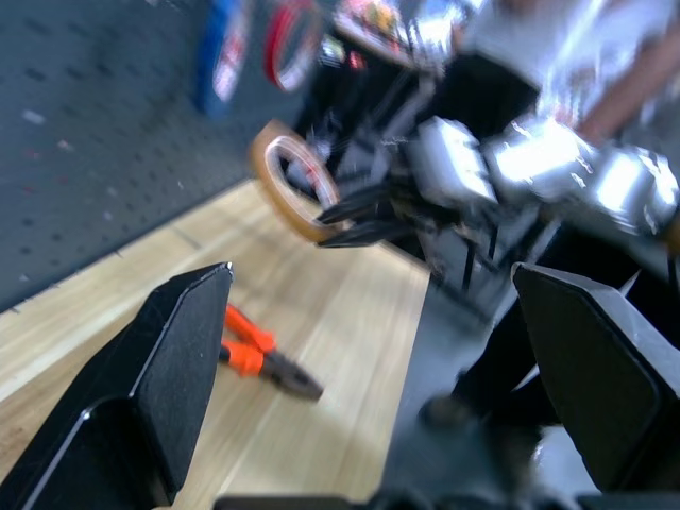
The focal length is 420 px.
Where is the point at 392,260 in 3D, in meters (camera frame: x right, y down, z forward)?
(0.076, 0.007, 0.617)

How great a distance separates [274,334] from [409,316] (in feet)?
0.640

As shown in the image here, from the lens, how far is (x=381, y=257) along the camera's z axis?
2.002ft

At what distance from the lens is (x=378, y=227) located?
0.345 meters

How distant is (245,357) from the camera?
33.9 centimetres

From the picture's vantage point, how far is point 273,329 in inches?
15.52

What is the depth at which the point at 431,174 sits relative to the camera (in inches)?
11.31

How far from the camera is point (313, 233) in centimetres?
34.4

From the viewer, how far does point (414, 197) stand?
1.028 feet

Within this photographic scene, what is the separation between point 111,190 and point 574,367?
0.387m

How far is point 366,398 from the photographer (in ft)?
1.225

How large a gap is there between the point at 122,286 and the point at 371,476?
25.6cm

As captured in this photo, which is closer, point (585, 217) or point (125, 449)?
point (125, 449)

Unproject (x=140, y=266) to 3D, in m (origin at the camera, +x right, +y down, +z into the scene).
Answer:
(-0.184, 0.009, 0.385)

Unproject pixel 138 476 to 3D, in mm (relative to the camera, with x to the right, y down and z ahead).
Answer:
(-31, 34, 65)

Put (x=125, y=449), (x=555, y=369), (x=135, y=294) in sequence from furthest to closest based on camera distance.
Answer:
(x=135, y=294)
(x=555, y=369)
(x=125, y=449)

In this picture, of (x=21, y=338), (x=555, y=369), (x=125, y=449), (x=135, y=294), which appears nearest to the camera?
(x=125, y=449)

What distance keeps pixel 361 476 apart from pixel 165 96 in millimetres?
354

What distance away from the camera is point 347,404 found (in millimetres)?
360

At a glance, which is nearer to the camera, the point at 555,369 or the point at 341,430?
the point at 555,369

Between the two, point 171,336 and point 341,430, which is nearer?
point 171,336

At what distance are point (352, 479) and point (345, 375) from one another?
9.7cm
